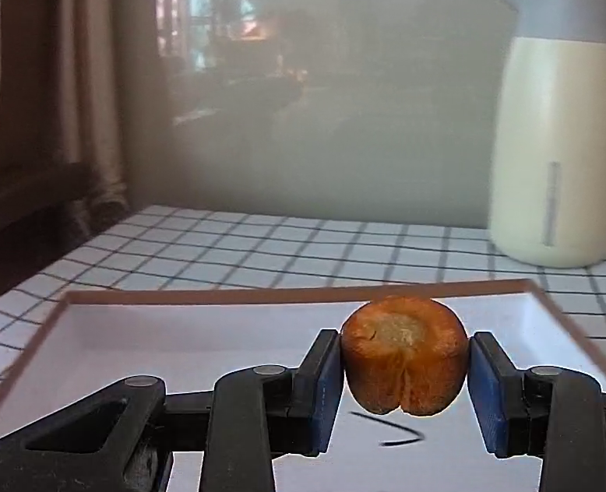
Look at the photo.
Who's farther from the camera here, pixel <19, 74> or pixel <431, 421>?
Pixel <19, 74>
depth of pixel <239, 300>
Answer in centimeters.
39.1 cm
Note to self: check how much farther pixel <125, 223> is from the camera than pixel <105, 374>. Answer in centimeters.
30.7 cm
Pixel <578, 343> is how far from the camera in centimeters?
31.3 cm
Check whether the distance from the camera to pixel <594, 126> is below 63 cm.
Yes
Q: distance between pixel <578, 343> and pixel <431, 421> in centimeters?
9.8 cm
